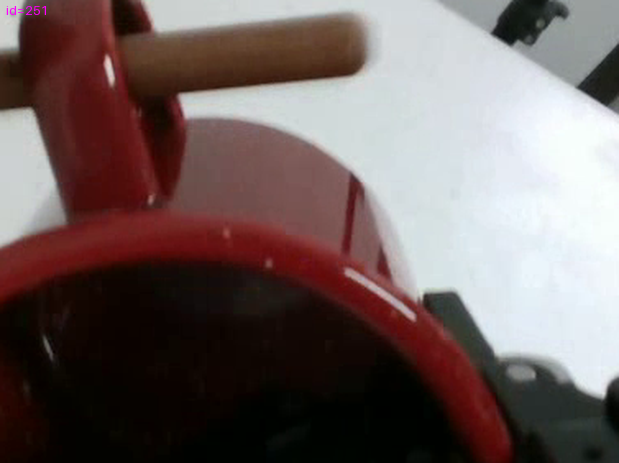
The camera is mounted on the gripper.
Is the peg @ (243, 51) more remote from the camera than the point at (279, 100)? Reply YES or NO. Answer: NO
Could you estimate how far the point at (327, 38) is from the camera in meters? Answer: 0.137 m from the camera.
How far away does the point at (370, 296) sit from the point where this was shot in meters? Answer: That's 0.127 m.
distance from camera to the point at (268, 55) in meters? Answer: 0.137 m.
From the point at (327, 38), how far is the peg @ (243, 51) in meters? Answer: Roughly 0.012 m.
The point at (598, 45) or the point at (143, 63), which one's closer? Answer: Pretty sure it's the point at (143, 63).
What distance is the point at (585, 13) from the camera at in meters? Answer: The point at (585, 13) sits about 1.071 m away.
